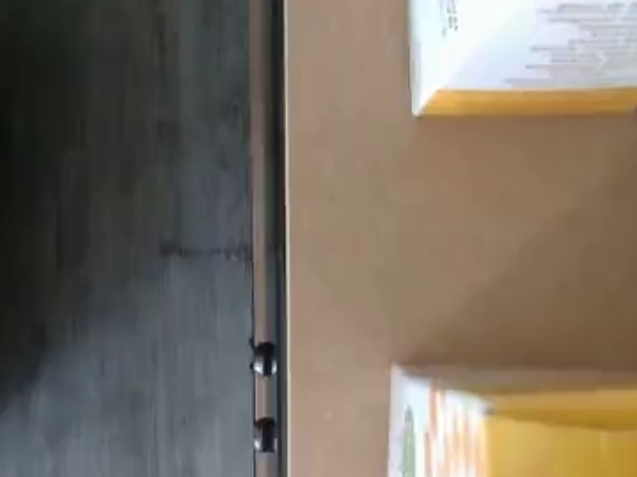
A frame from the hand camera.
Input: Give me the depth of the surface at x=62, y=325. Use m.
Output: ~0.962 m
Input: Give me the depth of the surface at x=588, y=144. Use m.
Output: ~0.252 m
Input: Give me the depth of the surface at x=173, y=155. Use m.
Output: ~0.984 m
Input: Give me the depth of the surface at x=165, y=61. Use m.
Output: ~0.992 m
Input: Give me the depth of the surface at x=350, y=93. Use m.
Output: ~0.249 m
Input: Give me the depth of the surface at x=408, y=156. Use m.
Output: ~0.249 m
